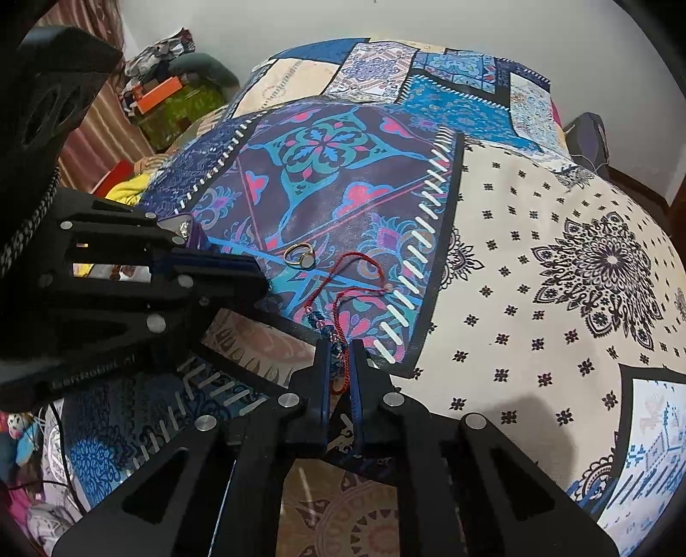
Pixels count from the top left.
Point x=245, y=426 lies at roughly 0.067 m from the camera.
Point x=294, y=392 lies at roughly 0.084 m from the camera.
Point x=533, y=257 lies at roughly 0.126 m from the camera.
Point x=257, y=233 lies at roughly 0.176 m from the camera.
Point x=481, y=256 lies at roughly 0.137 m from the camera.
